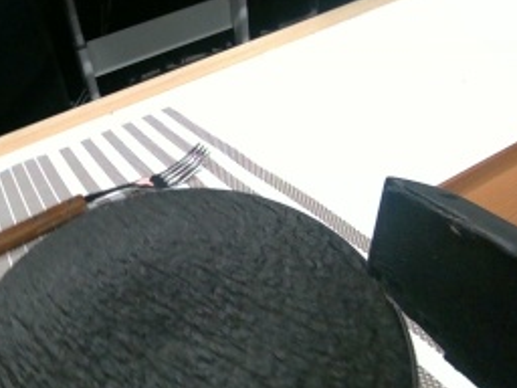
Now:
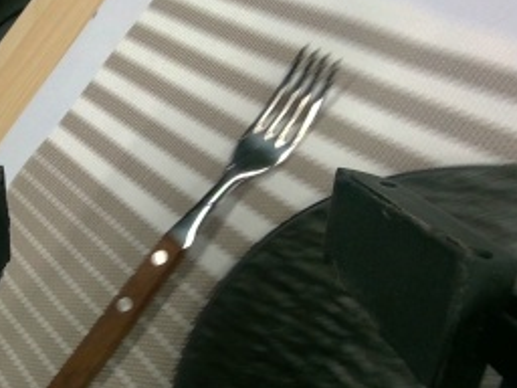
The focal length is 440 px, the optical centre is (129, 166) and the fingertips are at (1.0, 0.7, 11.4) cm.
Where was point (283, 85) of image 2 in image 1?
[181, 160]
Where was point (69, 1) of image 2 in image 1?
[103, 108]
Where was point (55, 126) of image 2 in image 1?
[55, 150]
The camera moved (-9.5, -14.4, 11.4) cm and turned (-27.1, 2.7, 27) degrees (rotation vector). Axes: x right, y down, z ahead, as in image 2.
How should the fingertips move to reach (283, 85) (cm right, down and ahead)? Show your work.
In image 1: (181, 160)
Lens distortion: small
Without the rotation = (181, 160) rotated by (27.1, -2.7, -27) degrees = (103, -80)
Parallax in x = 103 - 283 = -180 px
Pixels from centre = 103 - 129 = -26 px
Depth = (focal length * move right - pixels from centre * move ahead) / parallax = (440 * (-9.5) - (-26) * 11.4) / (-180) = (-4180 - (-296.4)) / (-180) = -3883.6 / (-180) = 21.6 cm
Right of the camera = (x - centre x) * depth / focal length = (283 - 129) * 21.6 / 440 = 7.6 cm
Down from the camera = (y - centre y) * depth / focal length = (85 - 166) * 21.6 / 440 = -4.0 cm
From the fingertips = (right, down, depth) - fingertips = (7.6, -4.0, 21.6) - (1.0, 0.7, 11.4) = (6.6, -4.7, 10.2) cm
Between the fingers? no
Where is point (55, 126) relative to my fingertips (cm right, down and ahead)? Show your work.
In image 1: (55, 150)
Lens distortion: small
Without the rotation = (55, 150) rotated by (27.1, -2.7, -27) degrees = (-28, -23)
Parallax in y = -23 - 126 = -149 px
Pixels from centre = -23 - 166 = -189 px
Depth = (focal length * move down - pixels from centre * move ahead) / parallax = (440 * (-14.4) - (-189) * 11.4) / (-149) = (-6336 - (-2154.6)) / (-149) = -4181.4 / (-149) = 28.1 cm
Right of the camera = (x - centre x) * depth / focal length = (55 - 129) * 28.1 / 440 = -4.7 cm
Down from the camera = (y - centre y) * depth / focal length = (126 - 166) * 28.1 / 440 = -2.6 cm
From the fingertips = (right, down, depth) - fingertips = (-4.7, -2.6, 28.1) - (1.0, 0.7, 11.4) = (-5.7, -3.3, 16.7) cm
Between the fingers? no
